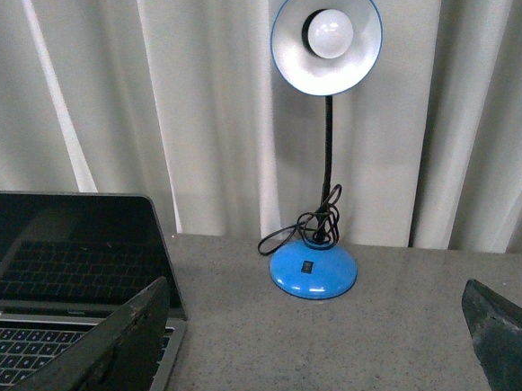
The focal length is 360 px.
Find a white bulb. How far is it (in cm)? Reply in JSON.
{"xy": [330, 34], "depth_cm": 37.1}
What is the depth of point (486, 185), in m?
0.581
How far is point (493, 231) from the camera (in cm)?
60.2
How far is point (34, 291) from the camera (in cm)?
45.4
